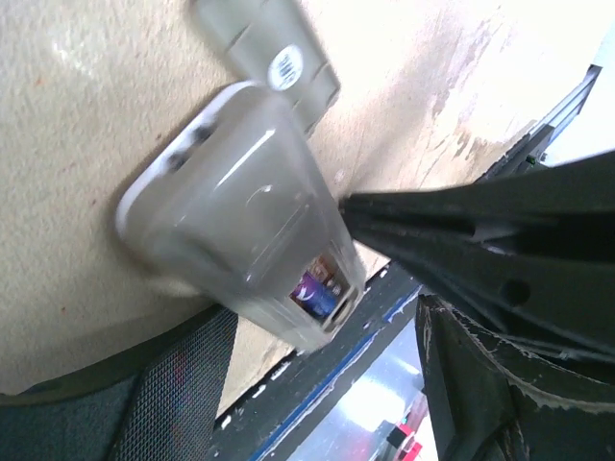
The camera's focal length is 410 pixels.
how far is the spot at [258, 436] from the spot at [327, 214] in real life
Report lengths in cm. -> 15.9 centimetres
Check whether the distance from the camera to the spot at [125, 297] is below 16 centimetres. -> Yep
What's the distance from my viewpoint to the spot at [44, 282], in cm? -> 9.5 centimetres
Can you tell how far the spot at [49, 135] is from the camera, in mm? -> 81 millimetres
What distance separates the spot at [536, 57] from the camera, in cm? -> 29.8 centimetres
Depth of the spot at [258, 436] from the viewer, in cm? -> 23.1 centimetres
